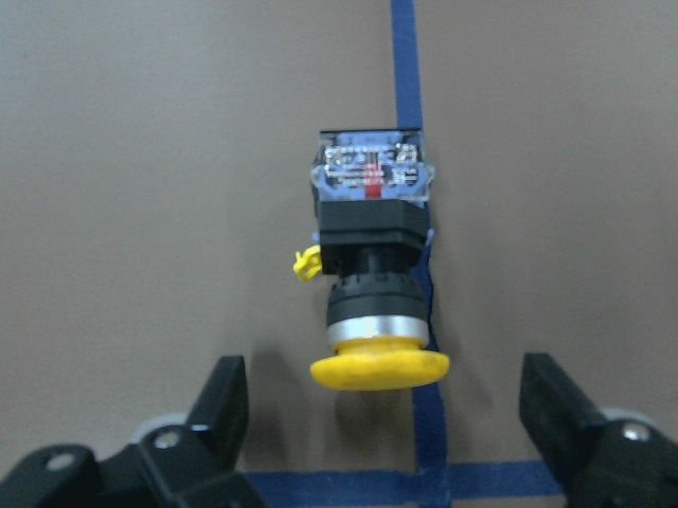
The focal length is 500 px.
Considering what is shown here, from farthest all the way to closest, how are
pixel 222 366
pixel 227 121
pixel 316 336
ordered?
pixel 227 121, pixel 316 336, pixel 222 366

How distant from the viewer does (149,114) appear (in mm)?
186

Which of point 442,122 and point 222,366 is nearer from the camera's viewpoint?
point 222,366

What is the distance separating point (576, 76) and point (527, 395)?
0.13m

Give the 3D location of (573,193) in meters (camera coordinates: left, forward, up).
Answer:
(-0.082, 0.180, 0.022)

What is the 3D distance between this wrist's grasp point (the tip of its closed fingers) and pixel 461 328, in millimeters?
30

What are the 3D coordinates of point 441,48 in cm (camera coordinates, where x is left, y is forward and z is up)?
(-3.8, 19.8, 8.2)

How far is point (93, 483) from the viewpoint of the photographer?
97 millimetres

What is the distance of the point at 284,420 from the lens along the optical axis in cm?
15.4

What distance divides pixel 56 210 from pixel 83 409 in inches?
2.74

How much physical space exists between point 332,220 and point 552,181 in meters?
0.09

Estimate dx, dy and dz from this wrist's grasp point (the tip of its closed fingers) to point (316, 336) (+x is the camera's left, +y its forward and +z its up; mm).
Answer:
(22, 4, 11)

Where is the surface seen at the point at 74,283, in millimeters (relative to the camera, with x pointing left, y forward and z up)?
(91, 166, -10)

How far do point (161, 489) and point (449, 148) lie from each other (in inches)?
5.72

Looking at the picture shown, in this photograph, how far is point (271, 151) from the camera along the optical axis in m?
0.18

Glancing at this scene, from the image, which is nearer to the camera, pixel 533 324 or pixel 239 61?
pixel 533 324

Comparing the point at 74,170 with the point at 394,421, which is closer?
the point at 394,421

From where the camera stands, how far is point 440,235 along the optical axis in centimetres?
17.4

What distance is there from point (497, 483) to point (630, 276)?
84 millimetres

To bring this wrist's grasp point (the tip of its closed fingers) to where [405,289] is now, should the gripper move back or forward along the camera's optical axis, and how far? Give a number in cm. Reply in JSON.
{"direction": "back", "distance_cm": 1.8}

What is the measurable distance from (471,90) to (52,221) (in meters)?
0.16

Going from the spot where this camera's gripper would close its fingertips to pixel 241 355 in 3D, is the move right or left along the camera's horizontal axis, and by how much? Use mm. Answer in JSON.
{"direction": "left", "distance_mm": 46}

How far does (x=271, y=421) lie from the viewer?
154 millimetres

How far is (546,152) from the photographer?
18.5cm

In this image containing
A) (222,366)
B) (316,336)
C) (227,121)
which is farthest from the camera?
(227,121)

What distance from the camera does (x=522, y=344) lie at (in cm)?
16.3

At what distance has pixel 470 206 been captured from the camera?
17.8 centimetres
